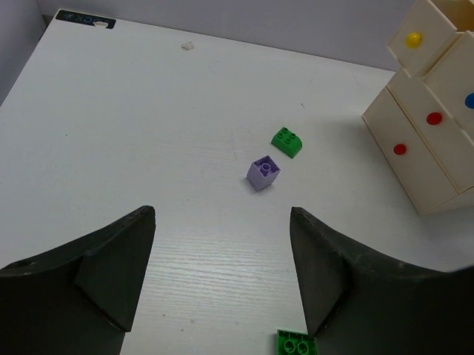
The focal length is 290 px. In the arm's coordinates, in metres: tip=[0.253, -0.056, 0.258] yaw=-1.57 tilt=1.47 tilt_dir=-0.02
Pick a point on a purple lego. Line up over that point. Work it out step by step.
Purple lego: pixel (264, 170)
Spot straight below the gripper: (184, 302)
Gap right in the picture ≈ 0.094 m
Gap up in the picture ≈ 0.177 m
Picture right, in the arm's axes = (cos(yaw), sin(yaw)) = (cos(-1.57), sin(-1.57)) = (0.001, -1.000)
Picture up, in the arm's axes = (-sin(yaw), cos(yaw)) = (1.000, 0.001)
Move = gap right × picture right + gap up × picture up = 0.094 × (0.001, -1.000) + 0.177 × (1.000, 0.001) = (0.177, -0.094) m
New position = tip + move = (0.253, -0.056) + (0.177, -0.094) = (0.430, -0.150) m
Length of the move = √(0.177² + (-0.094)²) = 0.200 m
Lined up before the move (within 0.02 m)? 0.200 ≥ 0.02, so no
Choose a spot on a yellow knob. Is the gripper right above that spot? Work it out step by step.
Yellow knob: pixel (413, 38)
Spot straight below the gripper: (184, 302)
Gap right in the picture ≈ 0.257 m
Gap up in the picture ≈ 0.303 m
Picture right, in the arm's axes = (cos(yaw), sin(yaw)) = (cos(-1.57), sin(-1.57)) = (0.001, -1.000)
Picture up, in the arm's axes = (-sin(yaw), cos(yaw)) = (1.000, 0.001)
Move = gap right × picture right + gap up × picture up = 0.257 × (0.001, -1.000) + 0.303 × (1.000, 0.001) = (0.303, -0.257) m
New position = tip + move = (0.253, -0.056) + (0.303, -0.257) = (0.556, -0.313) m
Length of the move = √(0.303² + (-0.257)²) = 0.397 m
Lined up (within 0.02 m)? 0.397 ≥ 0.02, so no
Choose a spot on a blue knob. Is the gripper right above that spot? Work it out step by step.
Blue knob: pixel (469, 99)
Spot straight below the gripper: (184, 302)
Gap right in the picture ≈ 0.300 m
Gap up in the picture ≈ 0.202 m
Picture right, in the arm's axes = (cos(yaw), sin(yaw)) = (cos(-1.57), sin(-1.57)) = (0.001, -1.000)
Picture up, in the arm's axes = (-sin(yaw), cos(yaw)) = (1.000, 0.001)
Move = gap right × picture right + gap up × picture up = 0.300 × (0.001, -1.000) + 0.202 × (1.000, 0.001) = (0.202, -0.300) m
New position = tip + move = (0.253, -0.056) + (0.202, -0.300) = (0.455, -0.356) m
Length of the move = √(0.202² + (-0.300)²) = 0.362 m
Lined up (within 0.02 m)? 0.362 ≥ 0.02, so no
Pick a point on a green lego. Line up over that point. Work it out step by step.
Green lego: pixel (285, 140)
Spot straight below the gripper: (184, 302)
Gap right in the picture ≈ 0.142 m
Gap up in the picture ≈ 0.258 m
Picture right, in the arm's axes = (cos(yaw), sin(yaw)) = (cos(-1.57), sin(-1.57)) = (0.001, -1.000)
Picture up, in the arm's axes = (-sin(yaw), cos(yaw)) = (1.000, 0.001)
Move = gap right × picture right + gap up × picture up = 0.142 × (0.001, -1.000) + 0.258 × (1.000, 0.001) = (0.258, -0.142) m
New position = tip + move = (0.253, -0.056) + (0.258, -0.142) = (0.511, -0.198) m
Length of the move = √(0.258² + (-0.142)²) = 0.294 m
Lined up before the move (within 0.02 m)? 0.294 ≥ 0.02, so no
